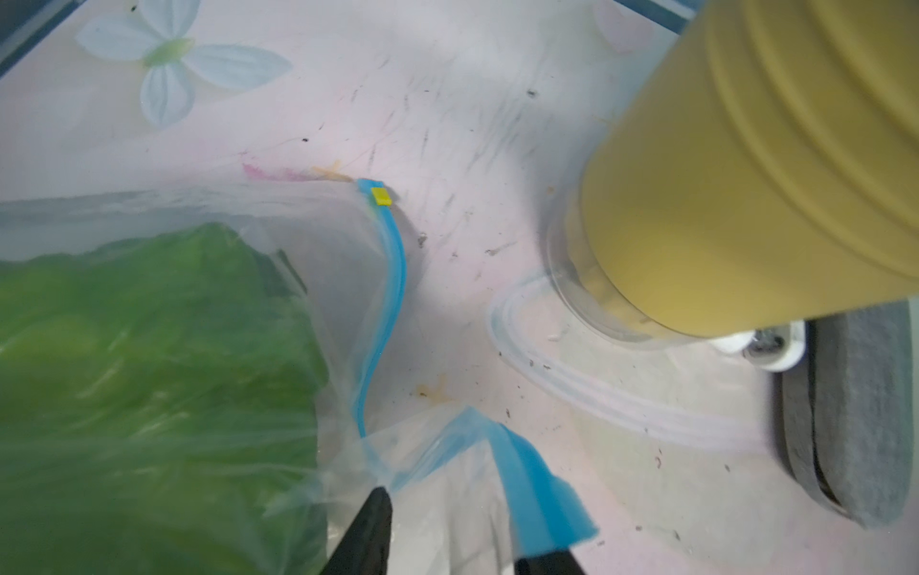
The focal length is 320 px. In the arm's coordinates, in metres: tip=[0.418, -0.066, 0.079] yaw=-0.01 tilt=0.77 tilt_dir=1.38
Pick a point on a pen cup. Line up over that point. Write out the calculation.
Pen cup: pixel (745, 174)
Where the gripper would land: (427, 459)
Error right in the image ~ 0.068 m
Error up in the image ~ 0.074 m
Image right, in the arm's axes = (cos(yaw), sin(yaw)) = (cos(-0.01), sin(-0.01)) = (1.000, -0.010)
Image up, in the arm's axes = (-sin(yaw), cos(yaw)) = (0.010, 1.000)
Move = error right * image right + error up * image up = 0.068 * (1.000, -0.010) + 0.074 * (0.010, 1.000) = (0.069, 0.073) m
Goal = tip + move = (0.418, -0.066) + (0.069, 0.073) = (0.487, 0.007) m
Distance to move = sqrt(0.069**2 + 0.073**2) = 0.100 m
Lined up before moving (within 0.02 m)? 0.100 >= 0.02, so no
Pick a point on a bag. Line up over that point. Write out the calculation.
Bag: pixel (323, 238)
Where the gripper would land: (427, 459)
Error right in the image ~ -0.058 m
Error up in the image ~ 0.104 m
Image right, in the arm's axes = (cos(yaw), sin(yaw)) = (cos(-0.01), sin(-0.01)) = (1.000, -0.010)
Image up, in the arm's axes = (-sin(yaw), cos(yaw)) = (0.010, 1.000)
Move = error right * image right + error up * image up = -0.058 * (1.000, -0.010) + 0.104 * (0.010, 1.000) = (-0.057, 0.105) m
Goal = tip + move = (0.418, -0.066) + (-0.057, 0.105) = (0.361, 0.039) m
Distance to move = sqrt((-0.057)**2 + 0.105**2) = 0.119 m
Lined up before moving (within 0.02 m)? 0.119 >= 0.02, so no
